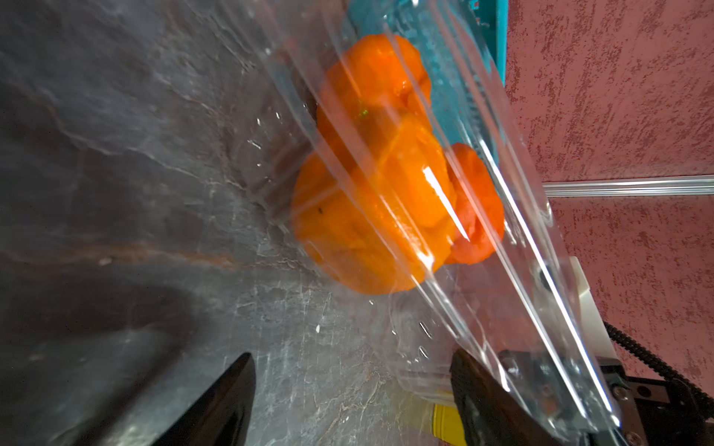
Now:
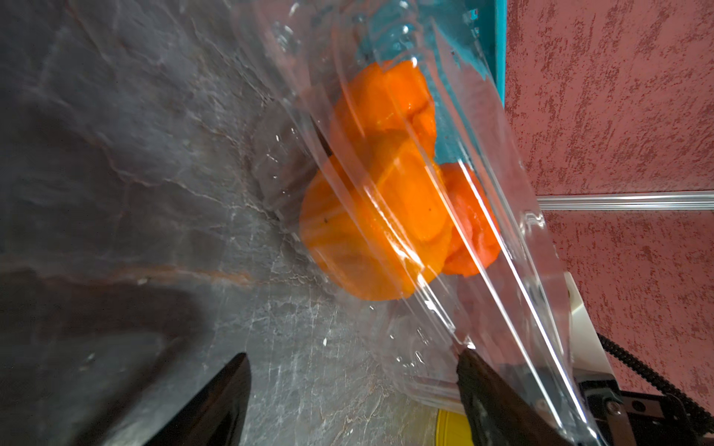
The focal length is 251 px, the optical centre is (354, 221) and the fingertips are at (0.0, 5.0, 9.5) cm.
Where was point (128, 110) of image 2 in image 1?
[80, 65]
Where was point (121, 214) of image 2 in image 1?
[75, 185]
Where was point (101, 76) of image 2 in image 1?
[42, 22]
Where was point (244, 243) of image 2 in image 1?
[226, 223]
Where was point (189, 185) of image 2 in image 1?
[159, 156]
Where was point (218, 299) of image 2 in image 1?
[197, 282]
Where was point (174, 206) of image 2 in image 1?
[141, 178]
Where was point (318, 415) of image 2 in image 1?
[312, 403]
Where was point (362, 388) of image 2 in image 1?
[358, 376]
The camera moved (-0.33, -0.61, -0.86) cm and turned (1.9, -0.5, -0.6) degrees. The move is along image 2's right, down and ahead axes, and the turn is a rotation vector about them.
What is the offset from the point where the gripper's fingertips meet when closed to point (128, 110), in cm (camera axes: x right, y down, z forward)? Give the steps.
Match in image 1: (80, 65)
Lens distortion: small
Without the rotation = (80, 65) rotated by (-1.9, 0.5, 0.6) degrees = (92, 75)
Shift in x = 92 - 128 = -36 px
Pixels from centre = 92 - 354 = -262 px
Depth = (focal length * move right - pixels from centre * move ahead) / shift = (251 * (-0.33) - (-262) * (-0.86)) / (-36) = (-82.83 - 225.32) / (-36) = -308.15 / (-36) = 8.6 cm
Right of the camera ~ -7.7 cm
Down from the camera ~ -3.6 cm
From the fingertips = (right, down, depth) - fingertips = (-7.7, -3.6, 8.6) - (0.0, 5.0, 9.5) = (-7.7, -8.6, -0.9) cm
Between the fingers? no
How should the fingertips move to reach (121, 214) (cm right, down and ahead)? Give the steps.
Match in image 1: (75, 185)
Lens distortion: small
Without the rotation = (75, 185) rotated by (-1.9, 0.5, 0.6) degrees = (81, 191)
Shift in x = 81 - 121 = -40 px
Pixels from centre = 81 - 354 = -273 px
Depth = (focal length * move right - pixels from centre * move ahead) / shift = (251 * (-0.33) - (-273) * (-0.86)) / (-40) = (-82.83 - 234.78) / (-40) = -317.61 / (-40) = 7.9 cm
Right of the camera = (x - centre x) * depth / focal length = (121 - 354) * 7.9 / 251 = -7.3 cm
Down from the camera = (y - centre y) * depth / focal length = (214 - 221) * 7.9 / 251 = -0.2 cm
From the fingertips = (right, down, depth) - fingertips = (-7.3, -0.2, 7.9) - (0.0, 5.0, 9.5) = (-7.3, -5.2, -1.6) cm
Between the fingers? no
